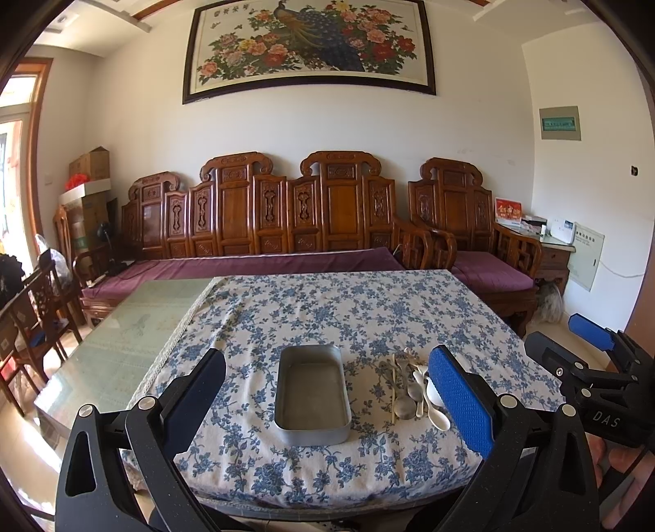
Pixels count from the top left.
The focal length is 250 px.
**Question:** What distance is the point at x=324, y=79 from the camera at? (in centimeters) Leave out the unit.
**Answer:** 128.6

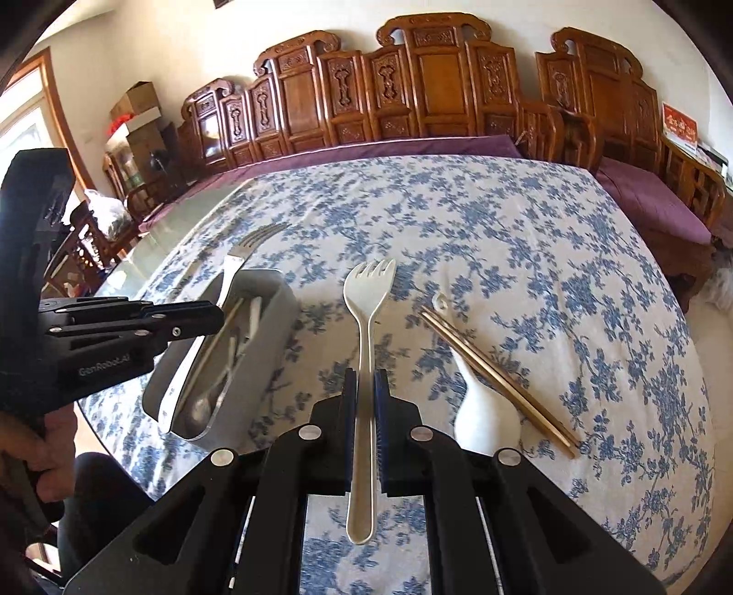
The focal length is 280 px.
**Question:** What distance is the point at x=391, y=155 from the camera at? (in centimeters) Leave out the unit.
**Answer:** 96.8

